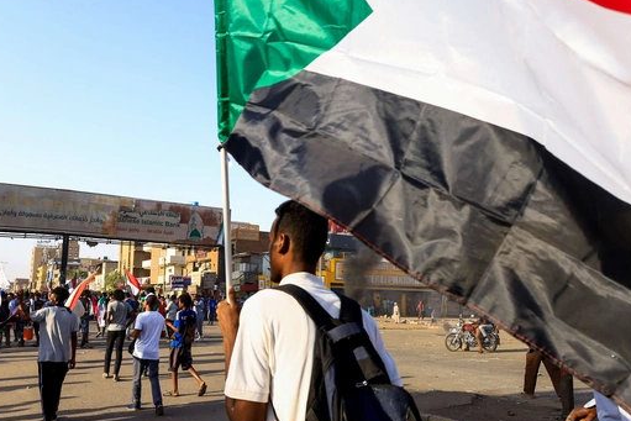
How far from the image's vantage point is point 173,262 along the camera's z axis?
254 feet

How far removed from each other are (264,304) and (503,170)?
81 cm

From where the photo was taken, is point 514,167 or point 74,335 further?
point 74,335

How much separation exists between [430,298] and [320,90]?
47345mm

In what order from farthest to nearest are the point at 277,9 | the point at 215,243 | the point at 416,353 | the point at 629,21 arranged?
the point at 215,243 > the point at 416,353 > the point at 277,9 > the point at 629,21

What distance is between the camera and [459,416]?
28.2 feet

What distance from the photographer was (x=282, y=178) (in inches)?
82.5

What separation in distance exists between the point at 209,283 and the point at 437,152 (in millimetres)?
60291

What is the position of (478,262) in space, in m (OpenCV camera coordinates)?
(0.45, 0.14, 1.72)

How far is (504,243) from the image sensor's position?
5.62 ft

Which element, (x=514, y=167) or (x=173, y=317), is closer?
(x=514, y=167)

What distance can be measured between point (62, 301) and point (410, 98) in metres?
8.32

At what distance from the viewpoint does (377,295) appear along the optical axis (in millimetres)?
47508

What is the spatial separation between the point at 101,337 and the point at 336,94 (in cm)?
2359

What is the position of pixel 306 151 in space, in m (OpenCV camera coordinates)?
(-0.03, -0.21, 2.15)

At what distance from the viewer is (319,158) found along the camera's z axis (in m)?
2.11

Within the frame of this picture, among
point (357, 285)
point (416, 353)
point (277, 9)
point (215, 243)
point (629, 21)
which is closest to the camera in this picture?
point (629, 21)

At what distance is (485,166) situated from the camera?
1827 mm

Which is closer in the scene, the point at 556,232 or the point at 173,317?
the point at 556,232

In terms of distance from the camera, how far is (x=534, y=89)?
1830mm

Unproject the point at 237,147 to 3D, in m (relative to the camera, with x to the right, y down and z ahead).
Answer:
(-0.31, -0.25, 2.36)

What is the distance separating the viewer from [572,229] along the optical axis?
1.64 metres

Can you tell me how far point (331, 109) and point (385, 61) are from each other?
0.25 meters
